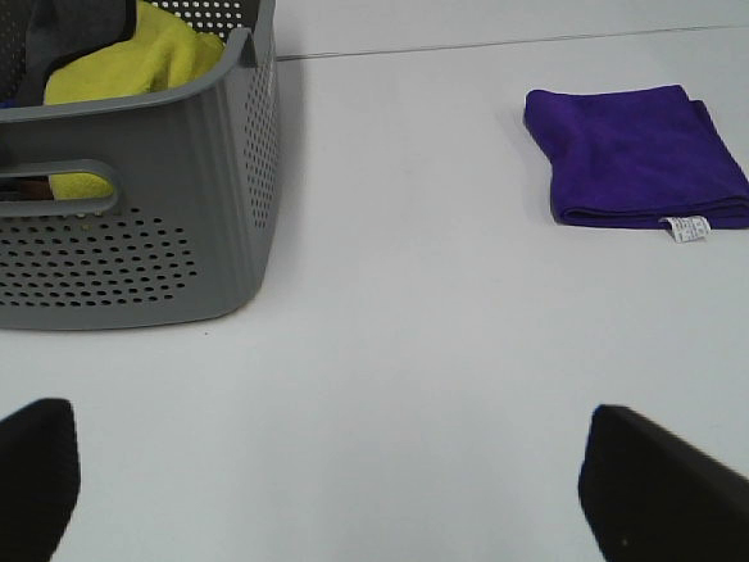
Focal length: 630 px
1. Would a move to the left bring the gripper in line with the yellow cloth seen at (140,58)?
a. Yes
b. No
a
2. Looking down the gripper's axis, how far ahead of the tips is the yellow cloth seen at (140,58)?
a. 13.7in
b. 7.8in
a
